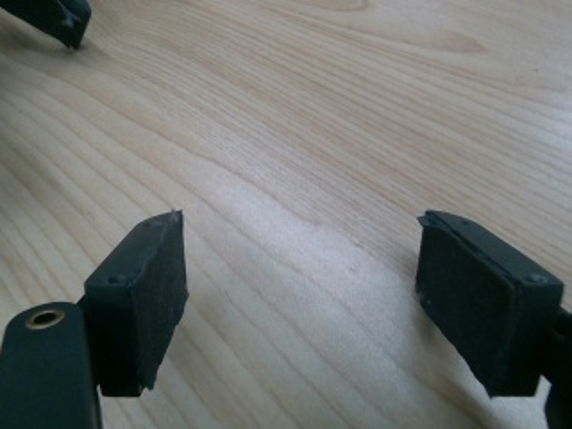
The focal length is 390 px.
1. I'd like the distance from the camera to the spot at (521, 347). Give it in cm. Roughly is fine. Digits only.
7
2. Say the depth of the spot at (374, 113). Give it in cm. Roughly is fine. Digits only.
14
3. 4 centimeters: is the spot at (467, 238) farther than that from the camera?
Yes.
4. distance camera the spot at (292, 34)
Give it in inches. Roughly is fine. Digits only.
6
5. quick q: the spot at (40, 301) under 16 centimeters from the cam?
Yes.
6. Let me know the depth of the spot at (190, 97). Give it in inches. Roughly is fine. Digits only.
6
